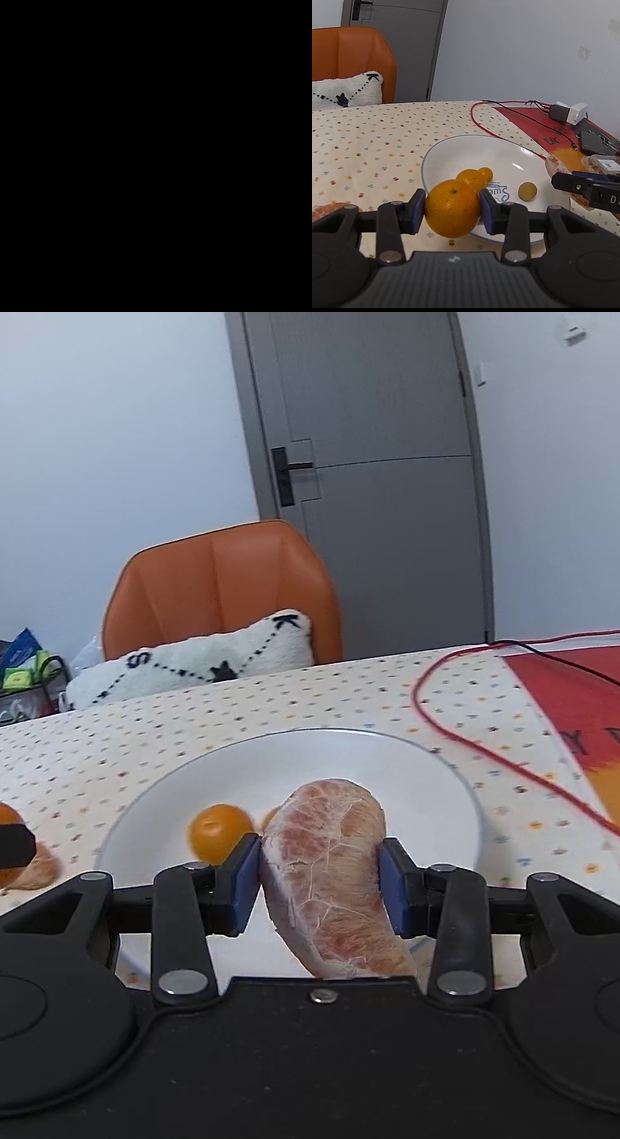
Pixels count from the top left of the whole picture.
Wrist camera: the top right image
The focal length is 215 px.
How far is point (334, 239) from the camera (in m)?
0.062
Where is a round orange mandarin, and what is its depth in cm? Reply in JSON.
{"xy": [452, 209], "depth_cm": 12.7}
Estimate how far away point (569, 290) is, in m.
0.041
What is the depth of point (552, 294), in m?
0.042
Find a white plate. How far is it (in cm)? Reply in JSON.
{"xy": [456, 147], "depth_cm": 32.7}
